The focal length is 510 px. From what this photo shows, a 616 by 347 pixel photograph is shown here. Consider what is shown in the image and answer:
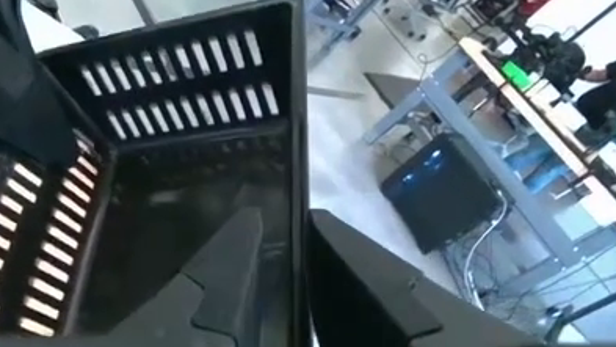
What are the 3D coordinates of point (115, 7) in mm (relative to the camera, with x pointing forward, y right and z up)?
(2814, -1134, 980)

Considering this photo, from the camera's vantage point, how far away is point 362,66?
492.3 cm

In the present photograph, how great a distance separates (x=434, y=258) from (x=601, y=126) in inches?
59.84

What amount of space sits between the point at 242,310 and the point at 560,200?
3963mm

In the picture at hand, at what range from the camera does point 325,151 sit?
330.5 centimetres

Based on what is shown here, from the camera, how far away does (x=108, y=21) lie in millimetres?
2689

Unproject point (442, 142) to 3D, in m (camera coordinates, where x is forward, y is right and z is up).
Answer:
(3.368, 0.837, 0.203)

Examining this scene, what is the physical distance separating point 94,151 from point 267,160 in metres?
0.07

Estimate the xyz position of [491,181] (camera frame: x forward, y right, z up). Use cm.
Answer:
(332.7, 111.3, -4.5)

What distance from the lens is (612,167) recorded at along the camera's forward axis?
134.67 inches

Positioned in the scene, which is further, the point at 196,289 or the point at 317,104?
the point at 317,104

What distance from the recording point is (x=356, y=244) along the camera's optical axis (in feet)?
0.30

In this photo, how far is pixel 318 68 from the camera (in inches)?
164.49

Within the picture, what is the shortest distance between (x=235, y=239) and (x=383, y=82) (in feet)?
16.15

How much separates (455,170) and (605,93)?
55.16 inches

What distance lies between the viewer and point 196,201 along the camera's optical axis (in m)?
0.20

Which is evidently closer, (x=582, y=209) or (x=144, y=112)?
(x=144, y=112)

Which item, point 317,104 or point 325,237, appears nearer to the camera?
point 325,237

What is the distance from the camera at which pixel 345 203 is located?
120.62 inches

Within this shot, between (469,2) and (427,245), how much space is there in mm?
2345

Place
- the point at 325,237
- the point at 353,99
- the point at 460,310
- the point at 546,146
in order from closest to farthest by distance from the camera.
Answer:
the point at 460,310 < the point at 325,237 < the point at 546,146 < the point at 353,99

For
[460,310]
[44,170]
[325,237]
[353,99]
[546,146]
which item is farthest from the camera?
[353,99]

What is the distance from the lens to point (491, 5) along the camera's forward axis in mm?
4559
